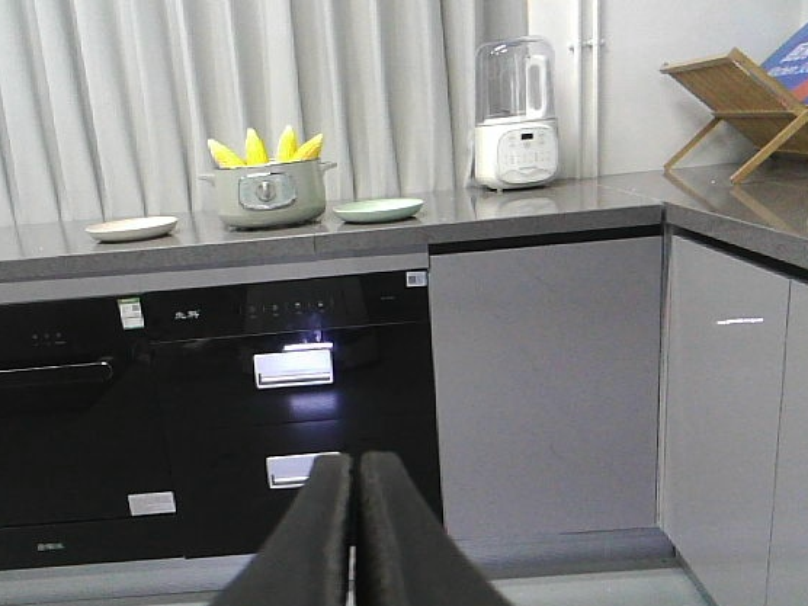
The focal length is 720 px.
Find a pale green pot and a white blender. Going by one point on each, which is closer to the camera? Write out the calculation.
Pale green pot: pixel (268, 194), depth: about 147.8 cm
White blender: pixel (515, 116), depth: about 180.9 cm
Depths: 147.8 < 180.9
Closer: pale green pot
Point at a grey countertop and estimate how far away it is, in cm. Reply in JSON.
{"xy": [532, 218], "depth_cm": 140.2}
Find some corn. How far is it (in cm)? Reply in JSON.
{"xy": [253, 148], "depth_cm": 164.7}
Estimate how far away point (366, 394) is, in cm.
152.6
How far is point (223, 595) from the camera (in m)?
0.075
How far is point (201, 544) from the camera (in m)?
1.628
